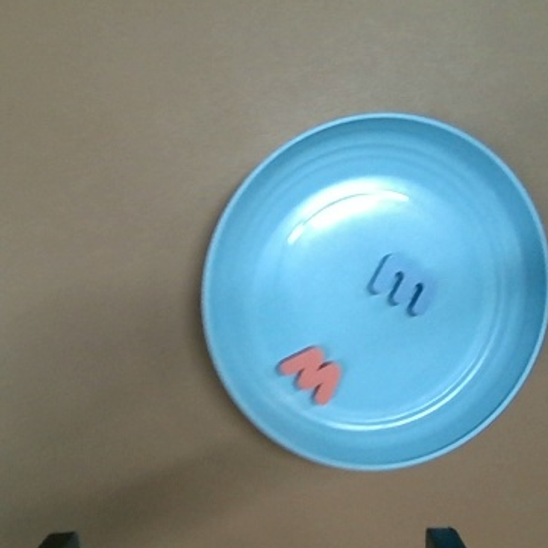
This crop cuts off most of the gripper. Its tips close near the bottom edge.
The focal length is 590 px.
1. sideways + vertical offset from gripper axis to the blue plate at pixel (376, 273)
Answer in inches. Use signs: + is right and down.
(2.4, -2.7)
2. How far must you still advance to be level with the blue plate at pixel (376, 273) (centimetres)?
18.2
